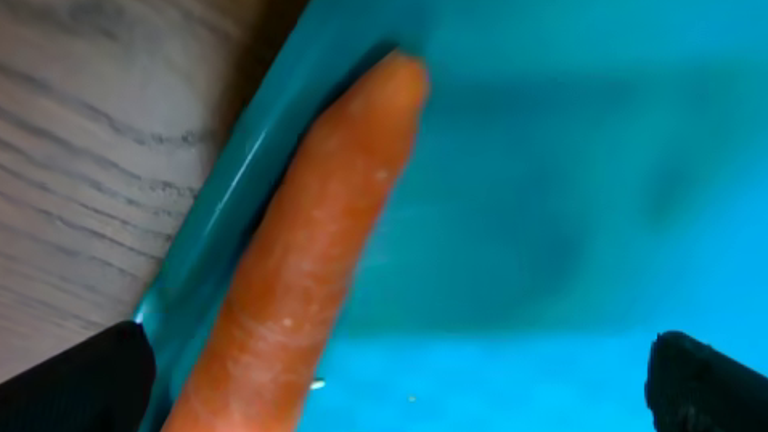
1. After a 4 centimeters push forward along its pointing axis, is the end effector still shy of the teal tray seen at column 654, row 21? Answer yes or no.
no
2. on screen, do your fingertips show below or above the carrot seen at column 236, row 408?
above
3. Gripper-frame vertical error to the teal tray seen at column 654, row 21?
0.056 meters up
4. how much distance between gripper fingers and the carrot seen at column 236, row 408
around 0.034 meters
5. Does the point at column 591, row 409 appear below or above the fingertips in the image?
below
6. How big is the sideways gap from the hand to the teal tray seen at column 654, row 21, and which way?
0.044 meters to the right
